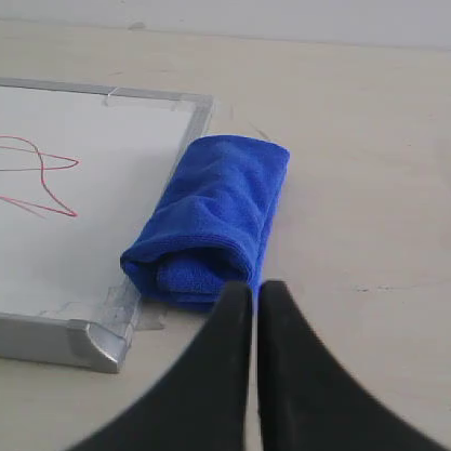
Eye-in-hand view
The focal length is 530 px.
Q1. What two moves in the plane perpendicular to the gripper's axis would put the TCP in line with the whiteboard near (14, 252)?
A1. left 6.5 inches, down 4.0 inches

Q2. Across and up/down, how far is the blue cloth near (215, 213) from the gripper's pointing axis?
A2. left 1.1 inches, down 2.6 inches

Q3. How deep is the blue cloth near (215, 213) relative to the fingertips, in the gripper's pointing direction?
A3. 8.1 inches

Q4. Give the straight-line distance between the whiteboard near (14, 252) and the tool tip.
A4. 11.6 inches

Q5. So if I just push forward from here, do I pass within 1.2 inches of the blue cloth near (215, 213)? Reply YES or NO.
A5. NO

